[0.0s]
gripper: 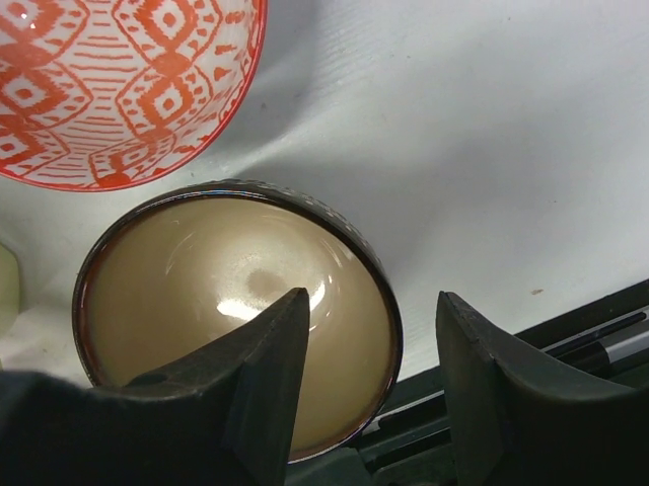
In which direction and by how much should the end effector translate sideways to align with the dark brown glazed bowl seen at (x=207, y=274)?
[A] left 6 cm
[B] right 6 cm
[A] left 6 cm
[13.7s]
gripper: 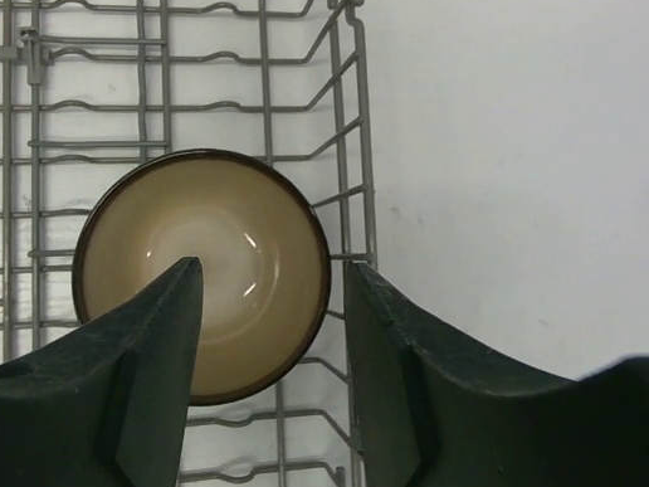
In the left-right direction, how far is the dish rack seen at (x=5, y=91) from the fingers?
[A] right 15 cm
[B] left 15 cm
[B] left 15 cm
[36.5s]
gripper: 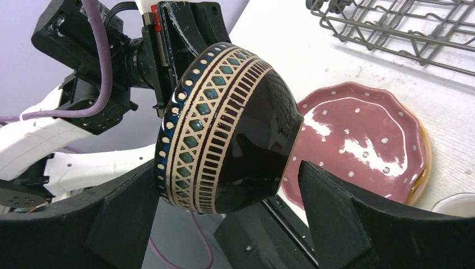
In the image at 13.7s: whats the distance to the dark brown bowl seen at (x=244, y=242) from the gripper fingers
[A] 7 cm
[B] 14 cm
[B] 14 cm
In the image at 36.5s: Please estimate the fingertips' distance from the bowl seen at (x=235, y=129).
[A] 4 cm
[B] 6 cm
[A] 4 cm
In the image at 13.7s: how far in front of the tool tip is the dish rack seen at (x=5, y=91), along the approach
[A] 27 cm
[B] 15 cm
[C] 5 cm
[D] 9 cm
[B] 15 cm
